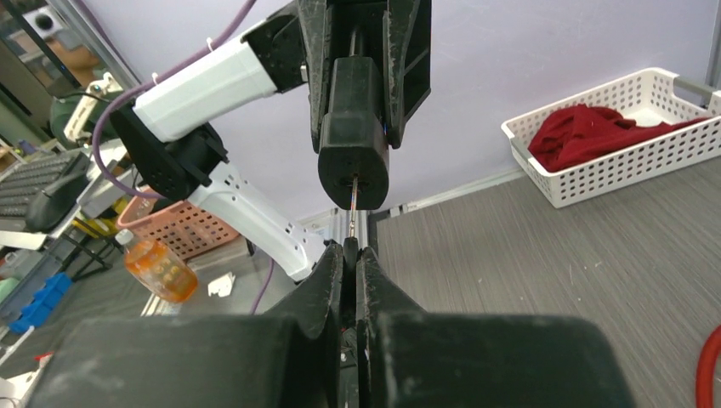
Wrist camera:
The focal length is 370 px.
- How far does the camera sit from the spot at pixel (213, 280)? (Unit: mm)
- Depth: 870 mm.
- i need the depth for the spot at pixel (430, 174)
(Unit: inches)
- About 33 in.
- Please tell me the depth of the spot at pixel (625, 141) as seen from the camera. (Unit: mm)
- Roughly 560 mm.
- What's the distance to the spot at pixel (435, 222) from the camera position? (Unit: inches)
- It's 29 in away.
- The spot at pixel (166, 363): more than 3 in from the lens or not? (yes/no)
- No.
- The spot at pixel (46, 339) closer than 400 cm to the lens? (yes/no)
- Yes.
